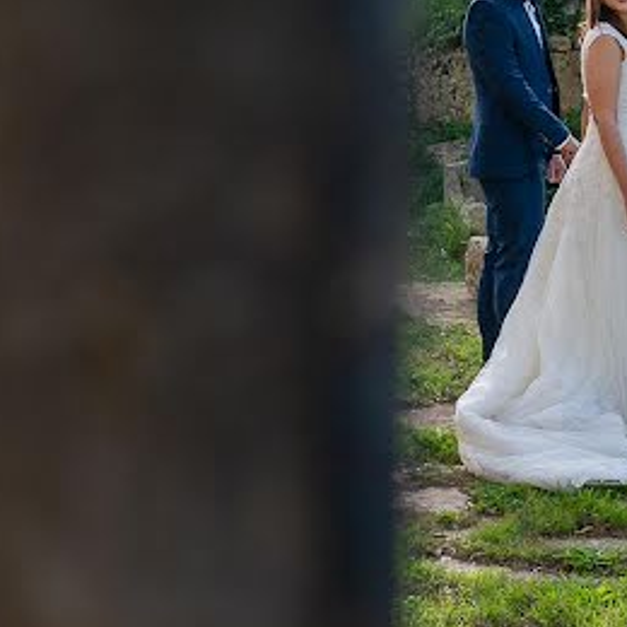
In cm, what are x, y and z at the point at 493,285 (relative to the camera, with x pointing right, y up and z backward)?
(66, 10, -671)

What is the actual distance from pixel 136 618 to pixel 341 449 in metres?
0.14

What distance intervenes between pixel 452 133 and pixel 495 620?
738cm

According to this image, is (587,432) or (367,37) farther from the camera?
(587,432)

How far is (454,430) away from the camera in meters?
6.24

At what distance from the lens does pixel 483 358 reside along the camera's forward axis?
23.2ft

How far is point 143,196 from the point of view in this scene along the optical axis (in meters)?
0.84

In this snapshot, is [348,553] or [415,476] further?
[415,476]

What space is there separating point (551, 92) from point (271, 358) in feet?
19.0

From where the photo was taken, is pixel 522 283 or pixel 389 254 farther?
pixel 522 283

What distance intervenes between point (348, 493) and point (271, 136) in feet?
0.53

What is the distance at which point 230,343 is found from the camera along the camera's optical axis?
822mm

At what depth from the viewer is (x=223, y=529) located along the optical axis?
837 mm

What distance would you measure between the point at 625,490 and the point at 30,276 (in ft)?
16.1

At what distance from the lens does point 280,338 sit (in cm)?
81

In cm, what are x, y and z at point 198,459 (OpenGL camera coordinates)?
(-5, -7, -84)

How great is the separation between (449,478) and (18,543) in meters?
4.90

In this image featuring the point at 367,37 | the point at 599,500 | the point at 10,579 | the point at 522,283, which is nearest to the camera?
the point at 367,37

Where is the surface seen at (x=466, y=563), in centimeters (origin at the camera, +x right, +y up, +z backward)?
(41, -67, -495)

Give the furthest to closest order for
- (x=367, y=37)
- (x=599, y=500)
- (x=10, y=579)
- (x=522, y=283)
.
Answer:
(x=522, y=283) > (x=599, y=500) > (x=10, y=579) > (x=367, y=37)

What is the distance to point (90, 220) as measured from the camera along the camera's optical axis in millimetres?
862

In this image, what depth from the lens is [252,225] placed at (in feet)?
2.67

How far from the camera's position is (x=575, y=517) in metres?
5.32
